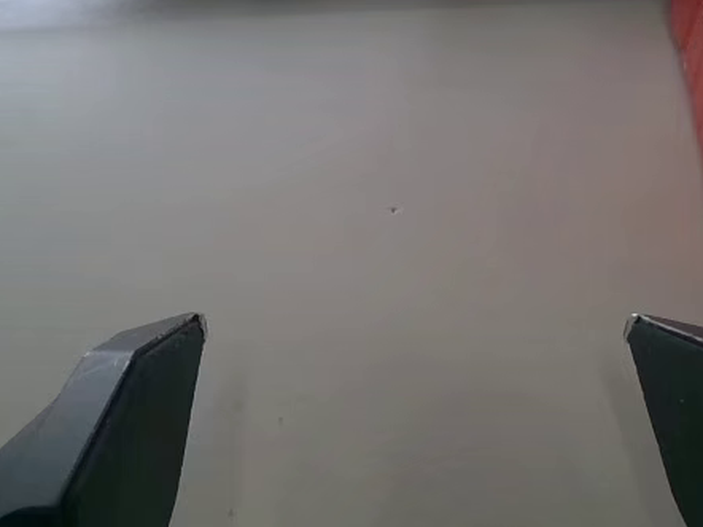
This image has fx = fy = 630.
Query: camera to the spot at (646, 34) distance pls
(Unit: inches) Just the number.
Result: 9.6
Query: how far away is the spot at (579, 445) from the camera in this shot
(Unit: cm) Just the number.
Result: 10.6
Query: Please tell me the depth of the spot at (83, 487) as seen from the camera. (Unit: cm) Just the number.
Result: 6.0
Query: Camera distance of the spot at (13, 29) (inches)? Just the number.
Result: 11.2
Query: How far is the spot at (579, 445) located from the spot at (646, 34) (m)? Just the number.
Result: 0.198
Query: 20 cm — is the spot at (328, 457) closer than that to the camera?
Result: yes
